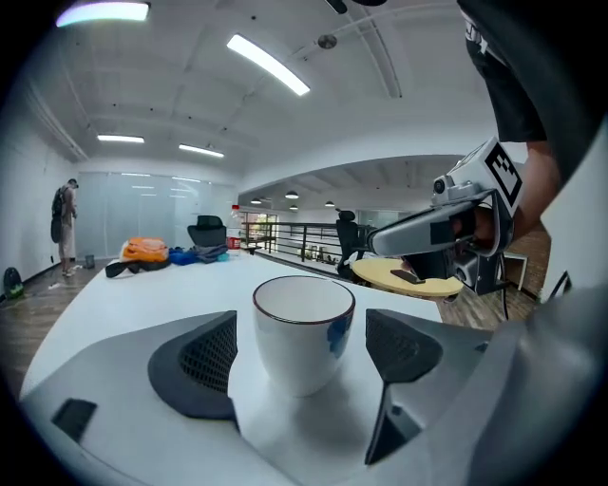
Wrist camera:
What's the z-distance of point (313, 123) from the camera? Give it in cm. Round it. 283 centimeters
Point (285, 187) is how far from point (423, 234)? Give it in cm. Round it. 569 centimeters
Check whether the distance from the camera to point (329, 159) exceeds 200 centimeters. Return a boolean. True
Depth-wise, point (408, 145) or point (285, 187): which comes first? Point (408, 145)
please estimate depth for point (423, 234)
Give it in cm. Round it. 10 centimeters
I want to know how far point (201, 194) is from the camera. Give it in cm. Round it. 407 centimeters
If I'm looking through this camera, how far away is point (433, 255)? Give it in cm. Round it. 13 centimeters
Estimate how far point (433, 255) lies from point (408, 145) in the physical scene. Give it in cm. Round it. 277 centimeters
